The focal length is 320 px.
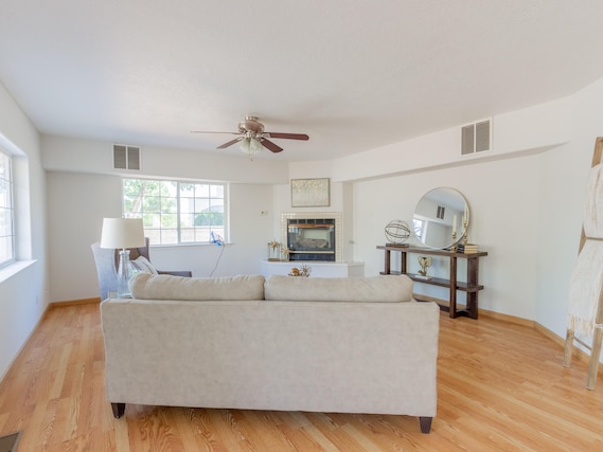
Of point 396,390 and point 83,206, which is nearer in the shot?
point 396,390

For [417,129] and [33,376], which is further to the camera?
[417,129]

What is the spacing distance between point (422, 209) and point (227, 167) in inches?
126

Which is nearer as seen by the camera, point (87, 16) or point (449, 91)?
point (87, 16)

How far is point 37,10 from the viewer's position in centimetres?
167

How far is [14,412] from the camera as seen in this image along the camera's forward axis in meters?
2.03

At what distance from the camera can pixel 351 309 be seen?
68.2 inches

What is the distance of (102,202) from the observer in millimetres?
4686

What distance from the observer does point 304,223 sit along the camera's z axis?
5.75 m

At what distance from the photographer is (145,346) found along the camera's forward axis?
6.02 feet

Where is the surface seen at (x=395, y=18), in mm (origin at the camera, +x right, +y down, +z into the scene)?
(520, -1141, 1733)

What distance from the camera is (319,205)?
5659mm

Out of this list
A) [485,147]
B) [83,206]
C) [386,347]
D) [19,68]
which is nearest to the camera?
[386,347]

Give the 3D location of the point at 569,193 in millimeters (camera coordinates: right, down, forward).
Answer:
(2456, -300, 2855)

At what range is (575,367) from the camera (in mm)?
2510

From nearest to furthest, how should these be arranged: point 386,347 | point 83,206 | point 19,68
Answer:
point 386,347
point 19,68
point 83,206

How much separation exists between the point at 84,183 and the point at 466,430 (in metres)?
5.22

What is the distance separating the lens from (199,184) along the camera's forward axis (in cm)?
559

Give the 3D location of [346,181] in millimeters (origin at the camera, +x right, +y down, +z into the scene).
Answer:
(775, -769, 5474)

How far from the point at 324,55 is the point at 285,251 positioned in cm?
396

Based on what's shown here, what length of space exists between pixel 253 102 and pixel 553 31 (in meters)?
2.21

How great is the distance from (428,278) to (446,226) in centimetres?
74

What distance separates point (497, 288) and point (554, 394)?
1750 millimetres
